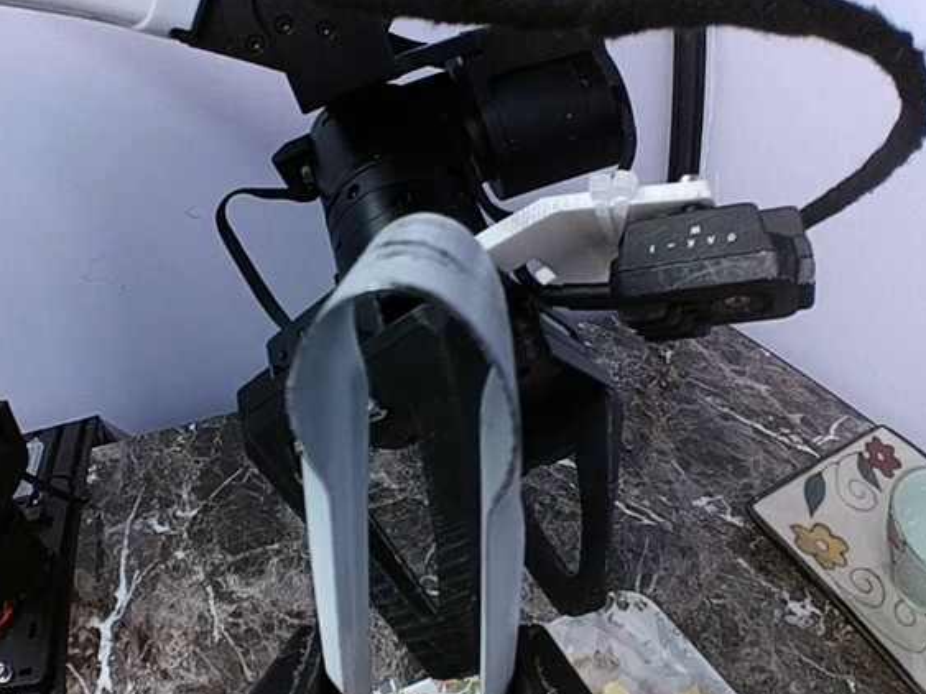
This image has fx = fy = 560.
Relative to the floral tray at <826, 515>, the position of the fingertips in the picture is lower.
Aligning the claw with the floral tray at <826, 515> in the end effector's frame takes 30.6 cm to the right and 16.1 cm down.
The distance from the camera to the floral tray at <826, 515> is 33.8 cm.
